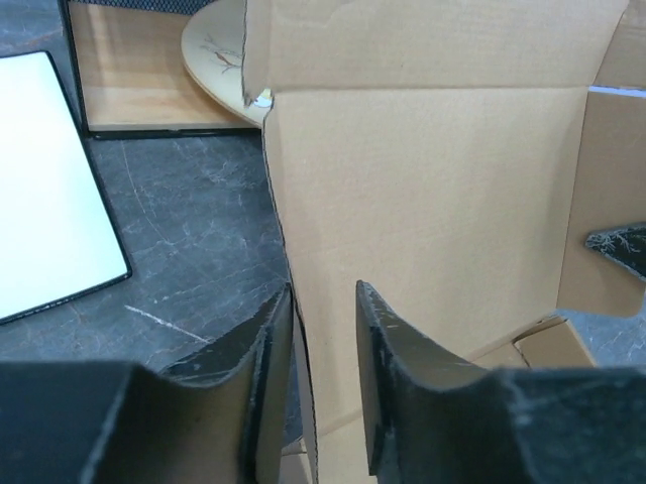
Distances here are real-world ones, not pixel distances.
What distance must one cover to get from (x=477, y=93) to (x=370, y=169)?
0.280 feet

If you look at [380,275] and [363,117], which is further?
[380,275]

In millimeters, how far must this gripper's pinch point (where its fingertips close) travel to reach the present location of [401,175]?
81

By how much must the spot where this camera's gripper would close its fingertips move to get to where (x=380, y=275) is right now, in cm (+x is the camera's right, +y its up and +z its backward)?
(2.8, 0.2, -5.3)

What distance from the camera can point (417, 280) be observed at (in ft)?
0.729

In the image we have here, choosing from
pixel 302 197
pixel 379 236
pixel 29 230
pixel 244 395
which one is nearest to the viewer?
pixel 244 395

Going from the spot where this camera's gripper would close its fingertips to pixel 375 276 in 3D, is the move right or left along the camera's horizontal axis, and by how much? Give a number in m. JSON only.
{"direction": "right", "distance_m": 0.026}

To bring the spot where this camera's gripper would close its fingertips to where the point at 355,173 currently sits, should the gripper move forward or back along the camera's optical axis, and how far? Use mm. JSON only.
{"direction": "forward", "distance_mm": 30}

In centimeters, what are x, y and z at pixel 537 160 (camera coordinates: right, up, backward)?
(14.3, 5.6, -26.9)

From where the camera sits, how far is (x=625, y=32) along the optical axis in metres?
0.262

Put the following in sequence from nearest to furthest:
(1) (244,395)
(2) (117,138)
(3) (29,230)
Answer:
(1) (244,395) → (3) (29,230) → (2) (117,138)

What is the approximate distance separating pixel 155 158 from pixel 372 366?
0.301 meters

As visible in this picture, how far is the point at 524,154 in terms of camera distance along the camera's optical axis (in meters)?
0.259

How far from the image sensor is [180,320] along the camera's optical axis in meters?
0.282

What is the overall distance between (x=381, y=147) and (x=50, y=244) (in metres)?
0.224

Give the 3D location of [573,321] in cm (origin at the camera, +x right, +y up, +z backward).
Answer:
(26.9, -8.6, -43.0)

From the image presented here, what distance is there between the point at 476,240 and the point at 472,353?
8.6 cm

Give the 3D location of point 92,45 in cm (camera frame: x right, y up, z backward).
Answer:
(-21.2, 17.7, -35.1)

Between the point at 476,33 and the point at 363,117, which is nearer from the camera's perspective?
the point at 363,117

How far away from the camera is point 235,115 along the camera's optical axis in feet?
1.221

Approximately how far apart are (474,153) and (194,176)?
231 mm

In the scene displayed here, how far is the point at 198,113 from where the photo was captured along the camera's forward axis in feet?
1.176

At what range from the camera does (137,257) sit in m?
0.292

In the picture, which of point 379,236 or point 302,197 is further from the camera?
point 379,236

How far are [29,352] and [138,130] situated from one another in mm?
191

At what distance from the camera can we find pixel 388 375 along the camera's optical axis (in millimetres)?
78

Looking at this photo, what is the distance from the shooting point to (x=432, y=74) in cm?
19.3
